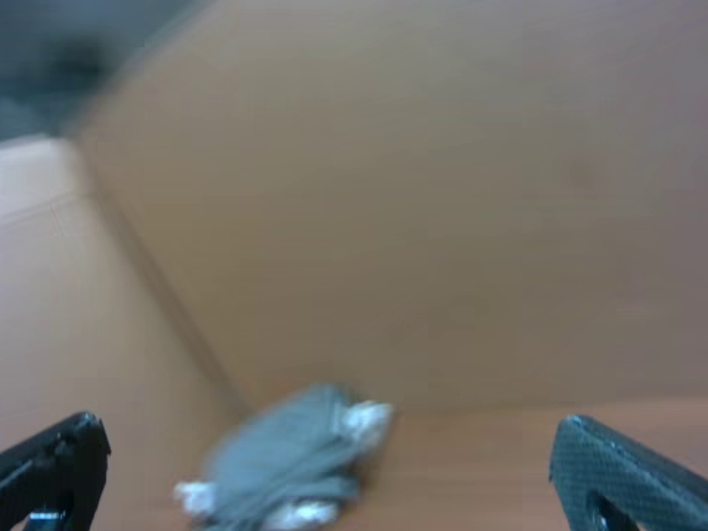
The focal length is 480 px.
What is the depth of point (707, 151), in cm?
48.4
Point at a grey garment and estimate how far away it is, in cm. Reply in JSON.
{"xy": [282, 463], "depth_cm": 73.1}
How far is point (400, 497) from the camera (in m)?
0.648
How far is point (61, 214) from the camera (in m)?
1.009
